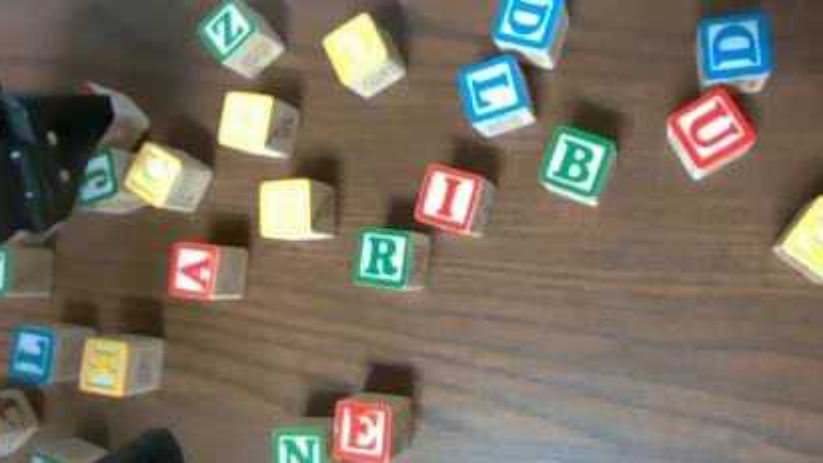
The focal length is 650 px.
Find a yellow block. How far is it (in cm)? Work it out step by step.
Location: (355, 45)
Endpoints: (332, 62), (380, 32)
Size in the image = sqrt((380 - 332)^2 + (62 - 32)^2) = 57 px
Actual size: about 3.1 cm
Distance from the camera = focal length * actual size / size in the image = 650 * 3.1 / 57 = 35.4 cm
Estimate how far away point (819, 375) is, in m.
0.311
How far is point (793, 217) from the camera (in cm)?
32.0
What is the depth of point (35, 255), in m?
0.411
